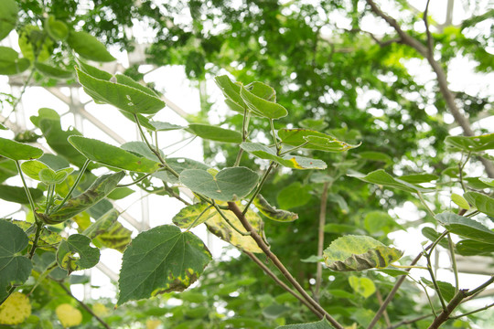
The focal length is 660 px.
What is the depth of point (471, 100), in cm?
193.1
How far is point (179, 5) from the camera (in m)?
1.82
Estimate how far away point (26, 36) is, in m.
1.10
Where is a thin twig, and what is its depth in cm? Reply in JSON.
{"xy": [282, 282], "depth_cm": 87.5}
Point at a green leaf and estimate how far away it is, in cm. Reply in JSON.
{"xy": [112, 155], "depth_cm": 71.8}
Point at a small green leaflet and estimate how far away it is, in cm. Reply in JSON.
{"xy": [161, 263], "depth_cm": 76.4}
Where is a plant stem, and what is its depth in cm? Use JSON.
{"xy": [320, 239], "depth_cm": 135.5}
